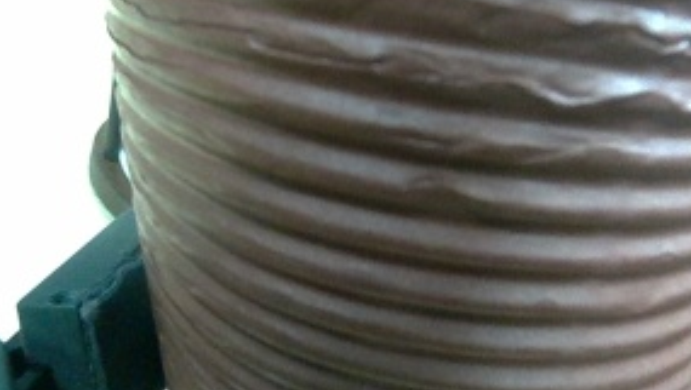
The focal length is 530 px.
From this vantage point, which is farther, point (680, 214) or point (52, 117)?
point (52, 117)

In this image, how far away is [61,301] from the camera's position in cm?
6.1

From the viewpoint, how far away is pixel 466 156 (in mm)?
41

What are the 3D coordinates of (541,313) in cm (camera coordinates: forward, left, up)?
(4.5, -1.7, -1.0)

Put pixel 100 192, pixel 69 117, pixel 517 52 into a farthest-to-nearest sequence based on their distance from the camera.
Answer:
pixel 69 117, pixel 100 192, pixel 517 52

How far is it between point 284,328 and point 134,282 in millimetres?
28

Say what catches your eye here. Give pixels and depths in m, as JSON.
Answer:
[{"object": "single brown cup", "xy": [444, 180], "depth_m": 0.042}]

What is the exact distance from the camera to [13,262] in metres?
0.188

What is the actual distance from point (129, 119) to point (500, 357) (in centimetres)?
4.4

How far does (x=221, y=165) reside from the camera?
48 millimetres

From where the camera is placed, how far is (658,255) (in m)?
0.047

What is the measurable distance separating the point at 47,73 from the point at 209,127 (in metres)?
0.286

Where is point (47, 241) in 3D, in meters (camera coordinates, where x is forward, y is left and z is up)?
(0.201, 0.110, -0.017)

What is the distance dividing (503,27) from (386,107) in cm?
1.1

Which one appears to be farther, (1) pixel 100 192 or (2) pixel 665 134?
(1) pixel 100 192

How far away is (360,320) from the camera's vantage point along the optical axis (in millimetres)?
46

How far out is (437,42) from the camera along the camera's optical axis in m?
0.040

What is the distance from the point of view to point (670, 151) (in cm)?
4.4
